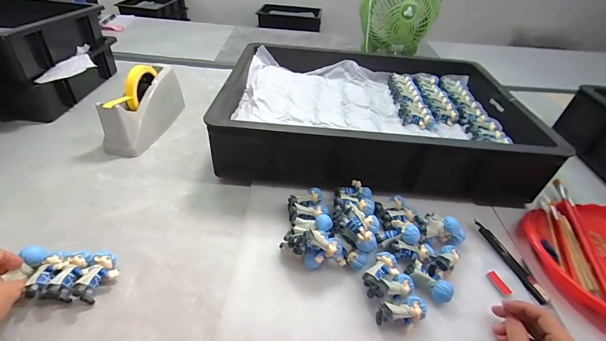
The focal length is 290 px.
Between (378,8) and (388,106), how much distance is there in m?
0.462

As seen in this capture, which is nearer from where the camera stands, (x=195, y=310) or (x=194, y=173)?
(x=195, y=310)

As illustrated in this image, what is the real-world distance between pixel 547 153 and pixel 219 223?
20.56 inches

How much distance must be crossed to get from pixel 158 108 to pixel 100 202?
238 mm

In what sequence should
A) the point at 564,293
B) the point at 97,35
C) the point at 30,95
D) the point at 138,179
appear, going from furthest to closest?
the point at 97,35
the point at 30,95
the point at 138,179
the point at 564,293

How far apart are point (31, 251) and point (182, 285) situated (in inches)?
7.87

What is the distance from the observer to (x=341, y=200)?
1.509 feet

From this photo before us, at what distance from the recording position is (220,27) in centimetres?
121.4

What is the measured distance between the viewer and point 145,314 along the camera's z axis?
35.5cm

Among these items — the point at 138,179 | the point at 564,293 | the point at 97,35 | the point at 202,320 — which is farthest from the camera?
the point at 97,35

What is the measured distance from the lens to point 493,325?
367mm

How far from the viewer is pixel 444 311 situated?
14.81 inches

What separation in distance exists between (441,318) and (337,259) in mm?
147

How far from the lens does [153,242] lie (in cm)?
43.0

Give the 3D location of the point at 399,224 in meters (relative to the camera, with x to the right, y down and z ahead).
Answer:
(0.142, 0.080, 0.432)

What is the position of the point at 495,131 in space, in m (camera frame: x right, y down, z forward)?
(0.378, -0.076, 0.578)

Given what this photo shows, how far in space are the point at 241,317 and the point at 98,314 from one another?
0.171 metres

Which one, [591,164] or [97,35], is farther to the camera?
[97,35]

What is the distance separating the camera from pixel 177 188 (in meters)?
0.517

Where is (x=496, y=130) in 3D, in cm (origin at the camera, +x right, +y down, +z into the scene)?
(38.3, -8.0, 58.2)

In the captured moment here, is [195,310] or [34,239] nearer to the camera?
[195,310]

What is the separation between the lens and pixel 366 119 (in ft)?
2.028

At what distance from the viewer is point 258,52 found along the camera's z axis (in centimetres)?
74.3
